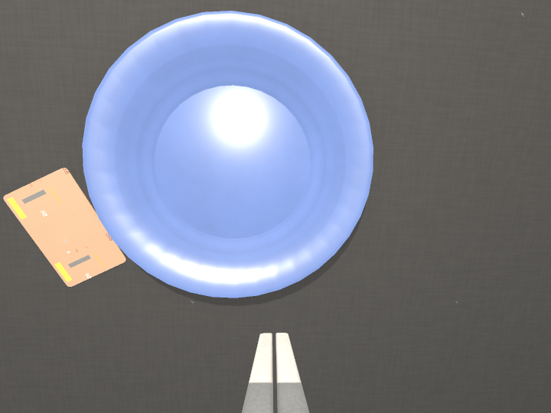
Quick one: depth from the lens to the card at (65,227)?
10.8 inches
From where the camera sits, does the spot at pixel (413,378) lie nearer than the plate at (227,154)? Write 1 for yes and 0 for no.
0
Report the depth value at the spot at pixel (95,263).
11.2 inches
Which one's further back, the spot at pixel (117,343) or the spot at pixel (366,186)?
The spot at pixel (117,343)
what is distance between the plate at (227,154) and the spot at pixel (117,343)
7.7 inches
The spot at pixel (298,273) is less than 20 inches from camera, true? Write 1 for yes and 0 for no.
1
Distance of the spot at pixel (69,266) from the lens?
11.2 inches
